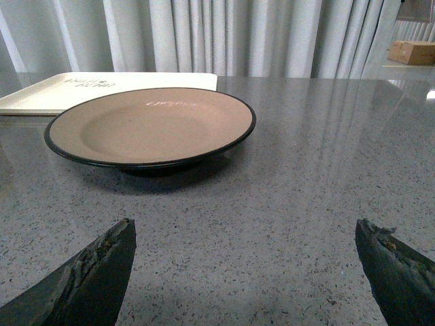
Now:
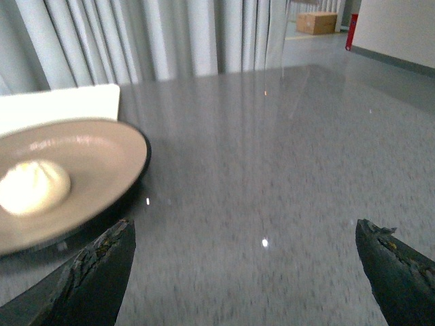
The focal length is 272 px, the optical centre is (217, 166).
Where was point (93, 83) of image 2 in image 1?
[192, 71]
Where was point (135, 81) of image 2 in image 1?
[230, 74]
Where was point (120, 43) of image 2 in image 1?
[225, 37]
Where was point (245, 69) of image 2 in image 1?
[339, 77]
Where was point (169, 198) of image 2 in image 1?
[263, 165]
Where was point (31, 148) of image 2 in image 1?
[147, 104]
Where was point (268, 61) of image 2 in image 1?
[365, 72]
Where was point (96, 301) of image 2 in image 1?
on the gripper
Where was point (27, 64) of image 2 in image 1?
[143, 48]
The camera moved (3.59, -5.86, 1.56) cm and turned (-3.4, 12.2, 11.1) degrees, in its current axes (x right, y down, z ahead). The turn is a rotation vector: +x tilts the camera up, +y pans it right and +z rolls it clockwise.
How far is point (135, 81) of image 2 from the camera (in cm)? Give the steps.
Same point in image 1: (230, 74)
Lens distortion: small
With the camera's turn undone = (230, 74) rotated by (3.4, -12.2, -11.1) degrees = (151, 59)
Shift in y = 59 − 81 = -22 px
Pixels from centre = 59 − 166 = -107 px
Depth = (focal length × move down − pixels from centre × move ahead) ÷ shift = (272 × (-5.86) − (-107) × 1.56) ÷ (-22) = (-1593.92 − (-166.92)) ÷ (-22) = -1427 ÷ (-22) = 64.9 cm
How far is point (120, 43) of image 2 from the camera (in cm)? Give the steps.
Same point in image 1: (225, 37)
Lens distortion: small
With the camera's turn undone = (225, 37) rotated by (3.4, -12.2, -11.1) degrees = (138, 20)
Shift in y = 20 − 43 = -23 px
Pixels from centre = 20 − 166 = -146 px
Depth = (focal length × move down − pixels from centre × move ahead) ÷ shift = (272 × (-5.86) − (-146) × 1.56) ÷ (-23) = (-1593.92 − (-227.76)) ÷ (-23) = -1366.16 ÷ (-23) = 59.4 cm
